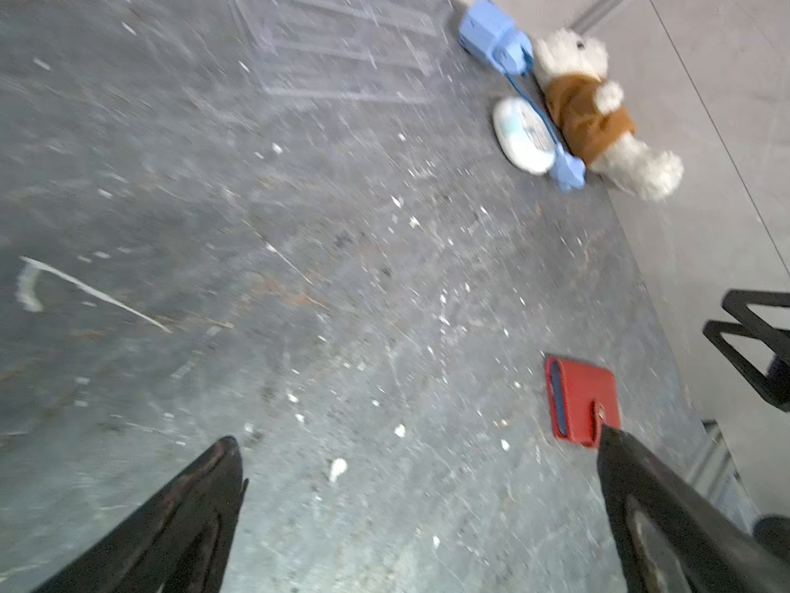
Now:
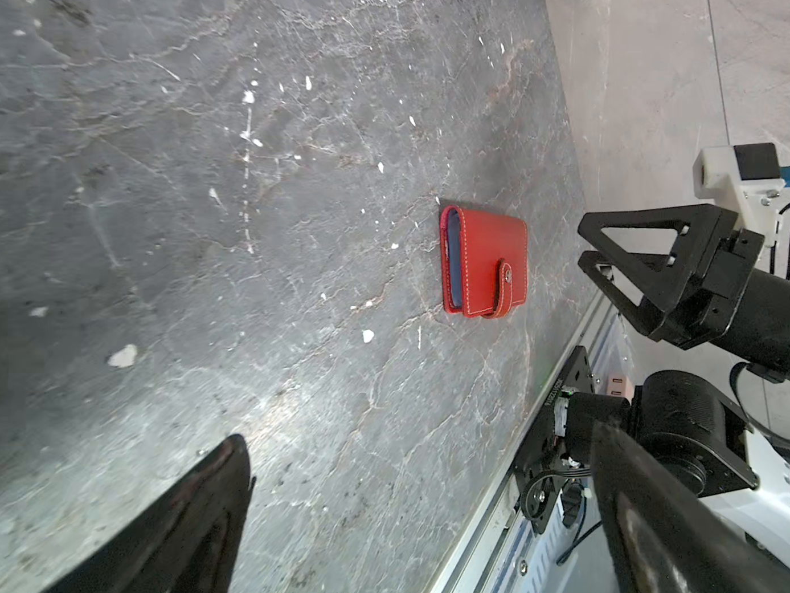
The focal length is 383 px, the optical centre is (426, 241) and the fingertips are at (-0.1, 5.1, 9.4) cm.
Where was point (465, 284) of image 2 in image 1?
[568, 417]
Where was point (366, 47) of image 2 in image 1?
[494, 261]
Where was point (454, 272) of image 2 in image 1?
[559, 407]
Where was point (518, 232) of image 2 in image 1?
[608, 380]
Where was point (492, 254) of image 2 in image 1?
[587, 395]
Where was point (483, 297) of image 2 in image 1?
[583, 429]
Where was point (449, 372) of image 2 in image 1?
[561, 488]
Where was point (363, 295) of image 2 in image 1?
[500, 416]
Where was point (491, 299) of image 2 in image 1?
[589, 431]
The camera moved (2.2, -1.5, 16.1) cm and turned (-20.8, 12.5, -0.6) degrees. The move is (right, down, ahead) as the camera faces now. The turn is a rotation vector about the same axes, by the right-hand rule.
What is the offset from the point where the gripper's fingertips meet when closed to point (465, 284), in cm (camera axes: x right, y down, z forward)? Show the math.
In image 1: (568, 417)
Lens distortion: small, but non-square pixels can throw off triangulation
Estimated depth ≈ 27.6 cm
Right of the camera ≈ 2.8 cm
Down from the camera ≈ 2.9 cm
From the fingertips = (right, down, depth) - fingertips = (2.8, 2.9, 27.6) - (-0.1, 5.1, 9.4) = (2.9, -2.2, 18.2) cm
Between the fingers? no
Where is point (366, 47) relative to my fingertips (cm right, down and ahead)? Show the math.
In image 1: (494, 261)
Lens distortion: small, but non-square pixels can throw off triangulation
Estimated depth ≈ 24.7 cm
Right of the camera ≈ -3.9 cm
Down from the camera ≈ -11.6 cm
From the fingertips = (right, down, depth) - fingertips = (-3.9, -11.6, 24.7) - (-0.1, 5.1, 9.4) = (-3.8, -16.7, 15.3) cm
Between the fingers? no
